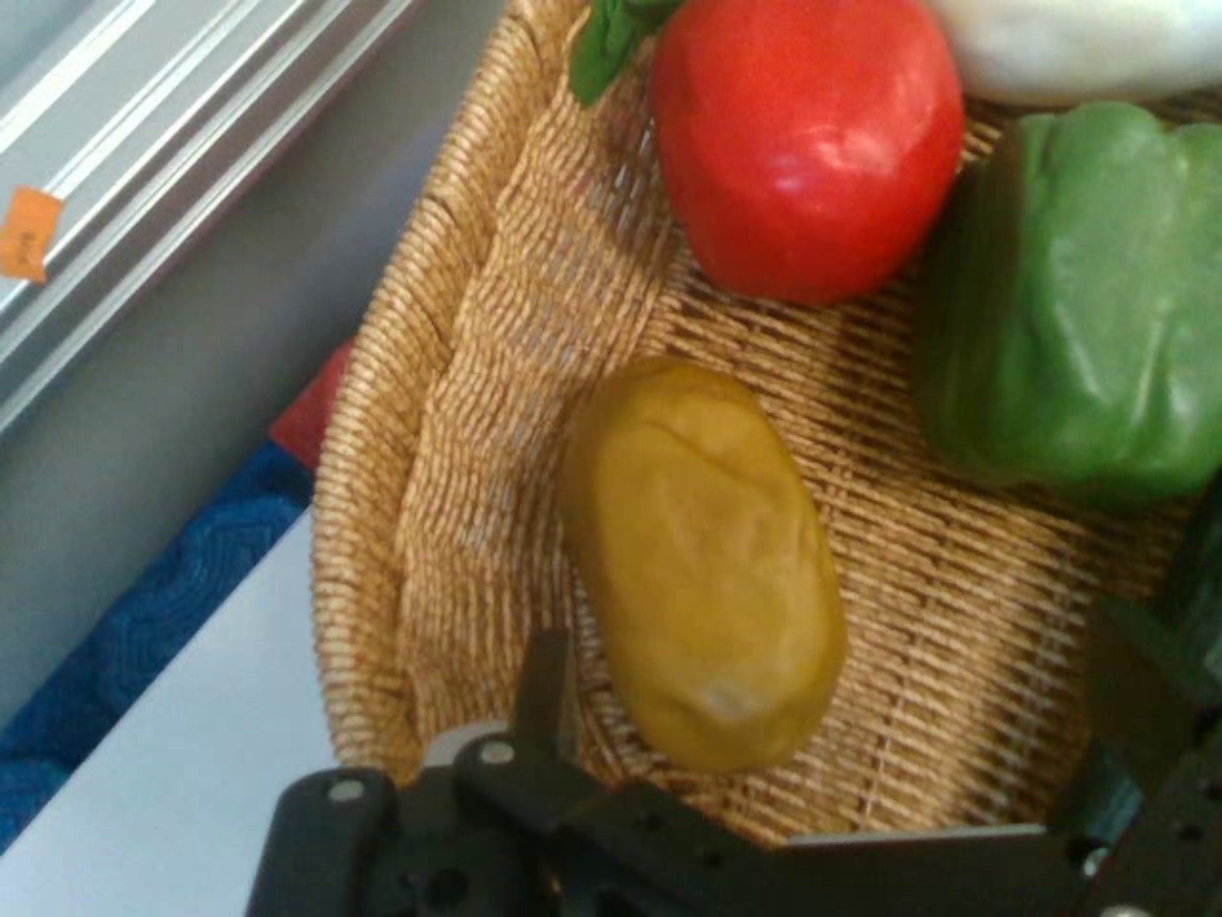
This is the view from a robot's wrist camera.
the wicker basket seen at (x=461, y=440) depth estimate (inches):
10.3
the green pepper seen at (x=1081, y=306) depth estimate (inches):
9.0
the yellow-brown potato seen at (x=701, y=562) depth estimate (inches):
8.9
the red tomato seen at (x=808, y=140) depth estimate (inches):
9.6
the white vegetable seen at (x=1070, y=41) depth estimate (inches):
10.8
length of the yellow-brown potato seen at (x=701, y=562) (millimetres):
90
